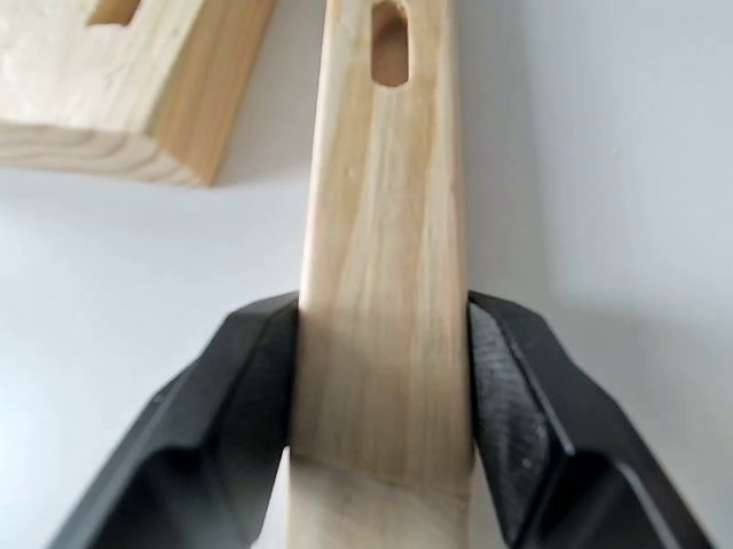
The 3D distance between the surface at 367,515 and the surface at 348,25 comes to 13 centimetres.
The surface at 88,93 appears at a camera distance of 9 centimetres.
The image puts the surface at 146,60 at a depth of 9 centimetres.
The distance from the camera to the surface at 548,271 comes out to 10 centimetres.
